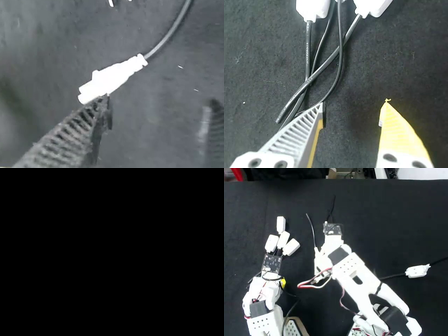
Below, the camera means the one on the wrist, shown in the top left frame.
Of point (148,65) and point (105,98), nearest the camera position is point (105,98).
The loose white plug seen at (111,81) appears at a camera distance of 7.3 in.
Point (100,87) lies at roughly 7.4 in from the camera.
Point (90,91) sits 7.6 in from the camera.
